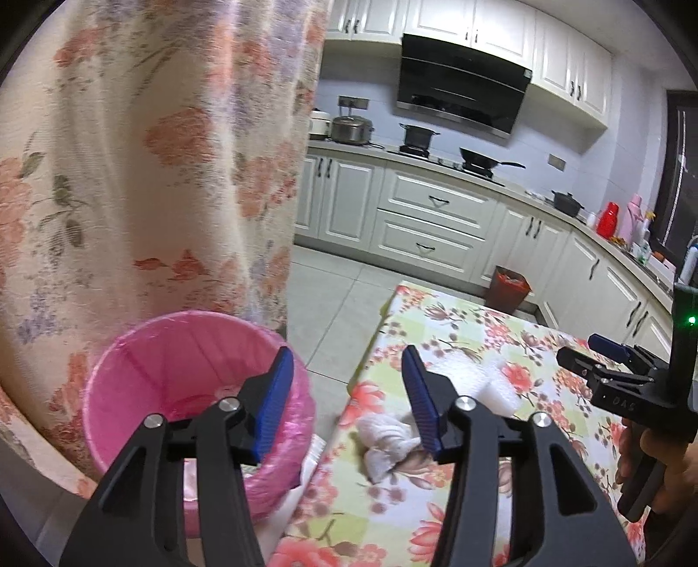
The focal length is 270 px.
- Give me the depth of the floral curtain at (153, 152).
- 19.6 centimetres
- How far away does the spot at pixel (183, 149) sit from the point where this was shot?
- 21.5 centimetres
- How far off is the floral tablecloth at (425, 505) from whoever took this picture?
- 20.3 centimetres
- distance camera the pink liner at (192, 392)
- 33.8 centimetres
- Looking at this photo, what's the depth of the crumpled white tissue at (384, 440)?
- 23.3 centimetres
